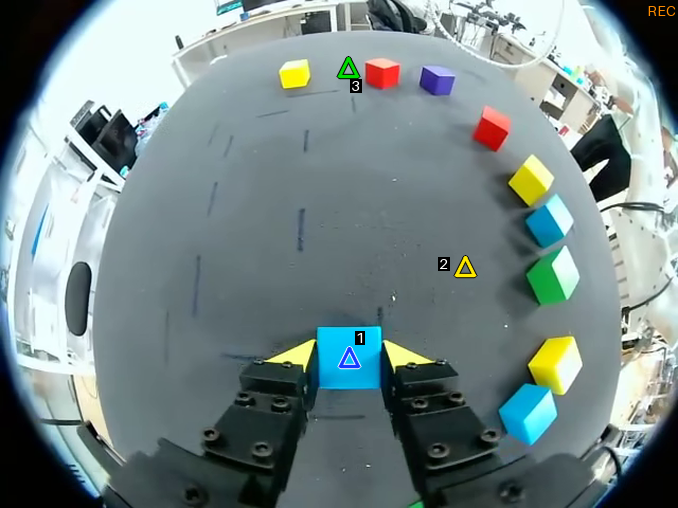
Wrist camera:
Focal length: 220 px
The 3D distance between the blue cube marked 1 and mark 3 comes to 34.5 centimeters.
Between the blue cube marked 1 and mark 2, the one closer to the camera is the blue cube marked 1.
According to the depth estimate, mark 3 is 23.0 centimeters from the camera.
